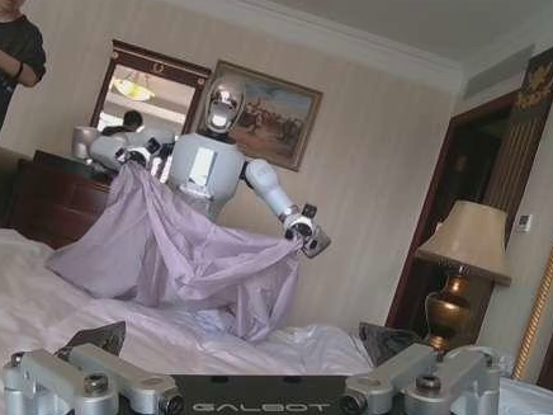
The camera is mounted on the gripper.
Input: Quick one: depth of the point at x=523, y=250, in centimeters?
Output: About 246.6 cm
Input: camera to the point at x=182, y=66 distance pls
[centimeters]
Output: About 358.0 cm
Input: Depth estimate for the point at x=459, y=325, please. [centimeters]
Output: About 240.2 cm
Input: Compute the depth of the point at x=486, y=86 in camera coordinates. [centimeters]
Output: About 344.8 cm
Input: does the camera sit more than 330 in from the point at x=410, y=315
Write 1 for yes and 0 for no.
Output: 0
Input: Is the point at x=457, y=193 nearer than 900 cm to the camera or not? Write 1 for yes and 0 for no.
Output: 1
